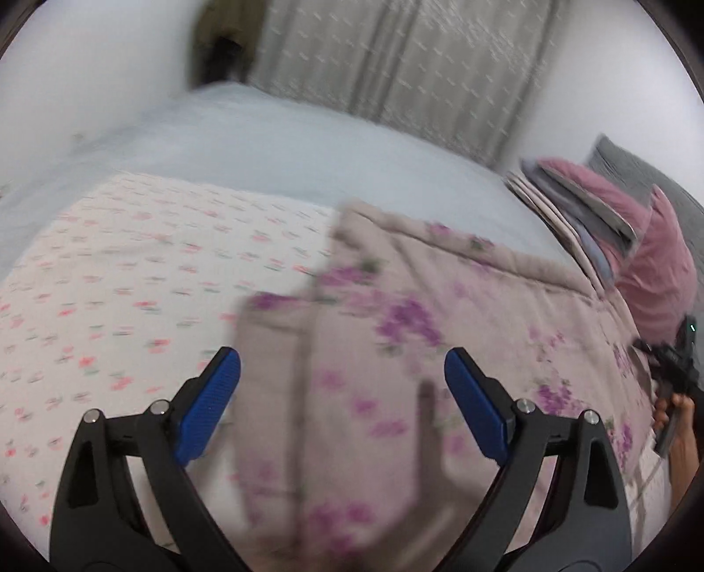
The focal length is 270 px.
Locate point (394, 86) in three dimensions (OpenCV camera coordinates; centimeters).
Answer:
(37.5, -148.9, 159.5)

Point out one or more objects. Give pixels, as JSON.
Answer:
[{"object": "cherry-print bed cover", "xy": [132, 286]}, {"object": "large garment", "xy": [396, 317]}, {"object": "pink pillow", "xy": [656, 273]}, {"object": "pale blue sheet", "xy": [264, 145]}]

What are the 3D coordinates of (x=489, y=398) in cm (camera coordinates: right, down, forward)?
(4.9, 3.7, 7.6)

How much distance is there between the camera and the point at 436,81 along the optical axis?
5.075 ft

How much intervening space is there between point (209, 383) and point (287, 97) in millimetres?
2105

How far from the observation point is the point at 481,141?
1855mm

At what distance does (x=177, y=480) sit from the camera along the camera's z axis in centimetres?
4.2

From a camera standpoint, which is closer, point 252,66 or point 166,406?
point 166,406

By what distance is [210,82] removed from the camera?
135.8 centimetres

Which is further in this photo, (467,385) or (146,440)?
(467,385)

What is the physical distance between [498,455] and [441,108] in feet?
7.558

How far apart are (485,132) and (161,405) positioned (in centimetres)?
251.3

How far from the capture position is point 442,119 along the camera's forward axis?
1763 mm

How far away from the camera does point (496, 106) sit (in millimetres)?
1619

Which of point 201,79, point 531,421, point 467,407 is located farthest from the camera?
point 201,79

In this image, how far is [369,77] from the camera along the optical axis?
5.066 feet

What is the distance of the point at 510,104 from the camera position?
5.191ft

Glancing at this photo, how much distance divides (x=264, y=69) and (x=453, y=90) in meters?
1.427
